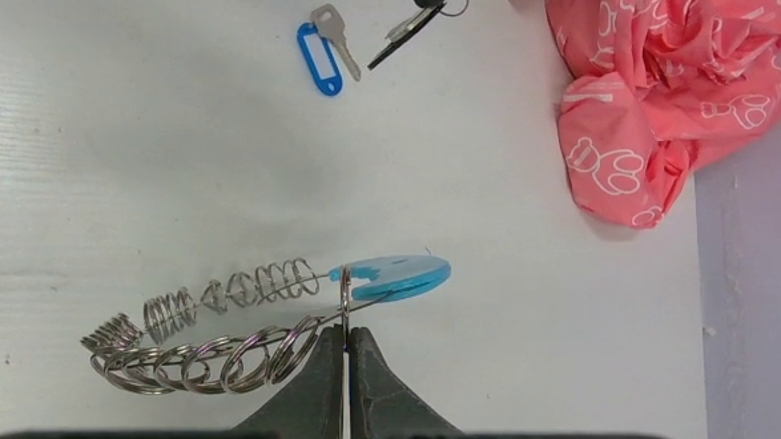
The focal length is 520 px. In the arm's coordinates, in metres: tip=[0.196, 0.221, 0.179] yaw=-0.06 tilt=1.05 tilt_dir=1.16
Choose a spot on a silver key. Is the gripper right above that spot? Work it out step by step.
Silver key: at (330, 24)
Where the gripper would land: (196, 325)
Gap right in the image ~ 0.083 m
Gap up in the image ~ 0.198 m
Image right, in the arm's axes = (cos(yaw), sin(yaw)) = (cos(-0.06), sin(-0.06)) = (0.998, -0.060)
Image up, in the arm's axes = (-sin(yaw), cos(yaw)) = (0.060, 0.998)
Move = gap right * image right + gap up * image up = 0.083 * (0.998, -0.060) + 0.198 * (0.060, 0.998) = (0.095, 0.193) m
Target = tip + move = (0.196, 0.221) + (0.095, 0.193) = (0.291, 0.414) m
Length of the move = sqrt(0.095**2 + 0.193**2) = 0.215 m
Lined up (within 0.02 m)? 0.215 >= 0.02, so no
